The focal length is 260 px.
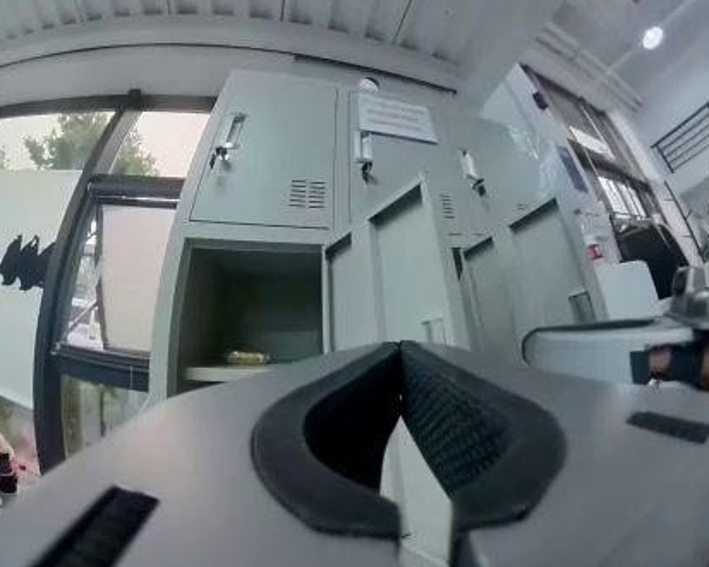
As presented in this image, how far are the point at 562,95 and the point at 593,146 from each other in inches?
55.27

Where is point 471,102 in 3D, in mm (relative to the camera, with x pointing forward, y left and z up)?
(1386, -795, 1247)

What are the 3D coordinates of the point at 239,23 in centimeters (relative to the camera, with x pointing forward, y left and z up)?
(97.4, 74.0, 140.0)

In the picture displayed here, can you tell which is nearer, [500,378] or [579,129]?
[500,378]

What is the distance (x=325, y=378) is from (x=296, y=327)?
660 millimetres

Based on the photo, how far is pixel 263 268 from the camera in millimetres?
604

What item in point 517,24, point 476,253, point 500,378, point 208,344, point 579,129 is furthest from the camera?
point 579,129

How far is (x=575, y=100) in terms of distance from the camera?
2.904 meters

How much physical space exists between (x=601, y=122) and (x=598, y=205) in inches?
154.06

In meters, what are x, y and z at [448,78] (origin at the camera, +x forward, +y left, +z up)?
(1.263, -0.587, 1.324)

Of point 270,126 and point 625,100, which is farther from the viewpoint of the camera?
point 625,100

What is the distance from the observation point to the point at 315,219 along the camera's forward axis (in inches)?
18.57

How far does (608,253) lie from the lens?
4.410 ft

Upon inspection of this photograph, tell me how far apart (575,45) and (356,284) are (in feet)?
17.744

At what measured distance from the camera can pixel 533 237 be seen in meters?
0.352

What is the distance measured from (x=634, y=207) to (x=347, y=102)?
4.304 meters

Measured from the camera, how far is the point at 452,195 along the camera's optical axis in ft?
1.818

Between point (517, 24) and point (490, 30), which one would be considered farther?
point (490, 30)

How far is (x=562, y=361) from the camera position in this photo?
0.123 meters

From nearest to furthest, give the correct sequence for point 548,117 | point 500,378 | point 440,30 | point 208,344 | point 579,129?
point 500,378 → point 208,344 → point 440,30 → point 548,117 → point 579,129

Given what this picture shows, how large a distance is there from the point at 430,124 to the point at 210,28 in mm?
1429

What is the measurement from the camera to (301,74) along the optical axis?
1.131 metres

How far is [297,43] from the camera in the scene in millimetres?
1062
